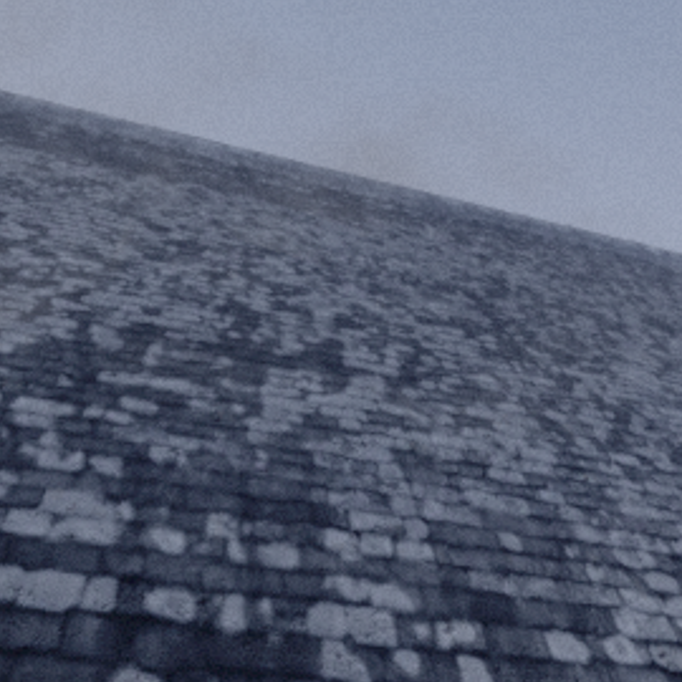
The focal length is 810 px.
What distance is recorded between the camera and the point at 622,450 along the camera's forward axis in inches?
359

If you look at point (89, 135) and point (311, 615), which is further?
point (89, 135)

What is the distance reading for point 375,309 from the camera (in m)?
10.2

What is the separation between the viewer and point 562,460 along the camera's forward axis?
28.4 feet

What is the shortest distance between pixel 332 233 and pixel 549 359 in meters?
3.58

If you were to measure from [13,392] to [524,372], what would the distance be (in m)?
5.72

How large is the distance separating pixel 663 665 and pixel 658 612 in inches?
21.3

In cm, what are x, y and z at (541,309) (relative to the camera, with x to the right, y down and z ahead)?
(288, -50, 1147)

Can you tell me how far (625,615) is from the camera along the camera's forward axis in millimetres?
7250

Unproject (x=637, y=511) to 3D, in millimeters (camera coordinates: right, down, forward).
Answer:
(3014, 1668, 8382)

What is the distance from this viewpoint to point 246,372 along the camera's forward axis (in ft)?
27.5

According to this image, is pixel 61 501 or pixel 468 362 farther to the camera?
pixel 468 362

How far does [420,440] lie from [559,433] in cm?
180

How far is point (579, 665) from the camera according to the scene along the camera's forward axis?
670 cm

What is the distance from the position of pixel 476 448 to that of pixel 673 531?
82.7 inches

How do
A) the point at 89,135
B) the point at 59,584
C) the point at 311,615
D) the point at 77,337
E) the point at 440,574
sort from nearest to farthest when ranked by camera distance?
1. the point at 59,584
2. the point at 311,615
3. the point at 440,574
4. the point at 77,337
5. the point at 89,135

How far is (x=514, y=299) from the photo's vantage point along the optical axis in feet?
37.7

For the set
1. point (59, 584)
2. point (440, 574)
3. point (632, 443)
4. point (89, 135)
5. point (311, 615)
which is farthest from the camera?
point (89, 135)

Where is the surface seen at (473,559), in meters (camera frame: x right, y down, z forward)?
(1.16, 1.83, 7.24)

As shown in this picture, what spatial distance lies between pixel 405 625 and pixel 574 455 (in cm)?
319

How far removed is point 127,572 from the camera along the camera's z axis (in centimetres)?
617

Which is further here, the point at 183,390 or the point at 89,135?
the point at 89,135

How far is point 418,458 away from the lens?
26.4 feet
